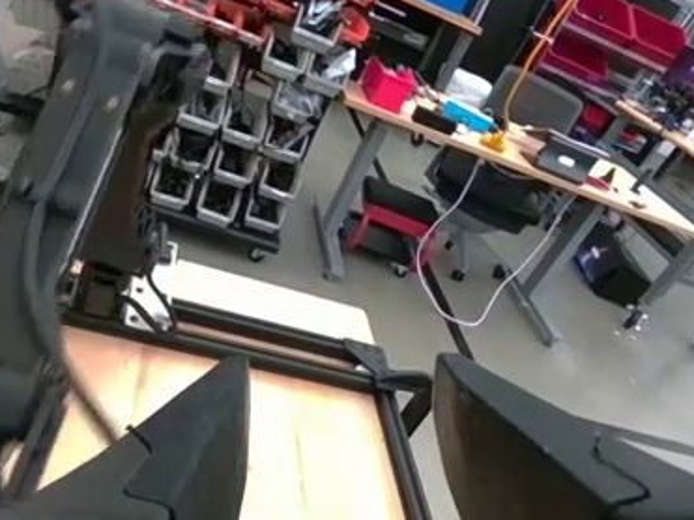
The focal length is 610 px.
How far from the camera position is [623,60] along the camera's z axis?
505.5cm

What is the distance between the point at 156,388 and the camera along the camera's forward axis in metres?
0.635

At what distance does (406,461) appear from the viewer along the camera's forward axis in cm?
69.7

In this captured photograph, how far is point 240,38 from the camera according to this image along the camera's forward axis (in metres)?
2.086

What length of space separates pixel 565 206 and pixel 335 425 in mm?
2621

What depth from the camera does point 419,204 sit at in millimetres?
2954

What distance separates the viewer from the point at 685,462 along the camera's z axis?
2731mm

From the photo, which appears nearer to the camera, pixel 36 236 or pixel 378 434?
pixel 36 236

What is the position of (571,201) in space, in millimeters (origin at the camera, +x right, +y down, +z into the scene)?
(1068, -281, 3050)

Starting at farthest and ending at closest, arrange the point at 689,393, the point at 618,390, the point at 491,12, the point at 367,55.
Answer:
the point at 491,12, the point at 689,393, the point at 618,390, the point at 367,55

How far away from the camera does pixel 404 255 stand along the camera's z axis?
2.992 metres

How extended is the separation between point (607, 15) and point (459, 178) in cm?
288.8

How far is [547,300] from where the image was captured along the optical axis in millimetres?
3533

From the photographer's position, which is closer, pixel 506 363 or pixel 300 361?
pixel 300 361

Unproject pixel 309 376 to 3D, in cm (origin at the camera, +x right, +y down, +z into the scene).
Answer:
(-4.8, 14.6, 75.2)

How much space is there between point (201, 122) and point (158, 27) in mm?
1886

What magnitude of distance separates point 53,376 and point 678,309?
4679 mm

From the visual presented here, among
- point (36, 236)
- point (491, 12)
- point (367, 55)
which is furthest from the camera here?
point (491, 12)

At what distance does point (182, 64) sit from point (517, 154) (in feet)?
7.681

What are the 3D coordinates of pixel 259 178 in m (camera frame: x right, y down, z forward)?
(-0.355, -0.323, 2.403)

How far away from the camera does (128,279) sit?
65.1 cm

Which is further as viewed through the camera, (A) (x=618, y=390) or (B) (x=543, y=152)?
(A) (x=618, y=390)

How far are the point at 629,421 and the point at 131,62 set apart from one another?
297.7 centimetres
